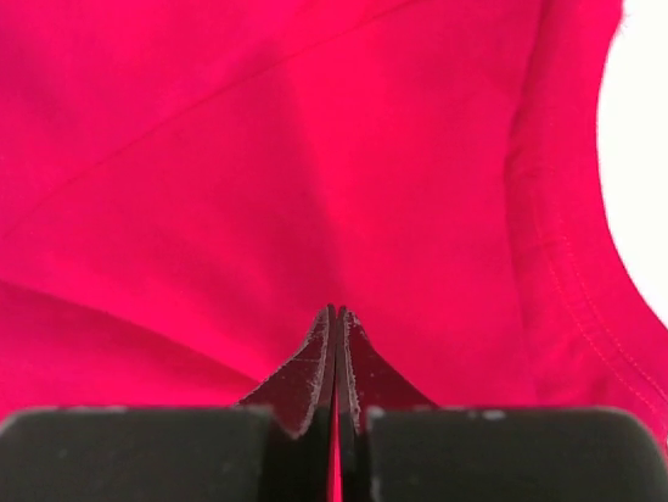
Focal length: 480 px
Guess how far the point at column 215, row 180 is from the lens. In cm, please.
about 17.5 cm
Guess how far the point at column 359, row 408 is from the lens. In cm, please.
about 7.4 cm
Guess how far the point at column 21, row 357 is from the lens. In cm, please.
about 17.5 cm
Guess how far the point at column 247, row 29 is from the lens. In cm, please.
about 17.0 cm
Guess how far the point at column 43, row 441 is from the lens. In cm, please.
about 3.3 cm
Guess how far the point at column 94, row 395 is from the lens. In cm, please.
about 17.9 cm
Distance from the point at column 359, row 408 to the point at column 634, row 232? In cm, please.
about 16.8 cm
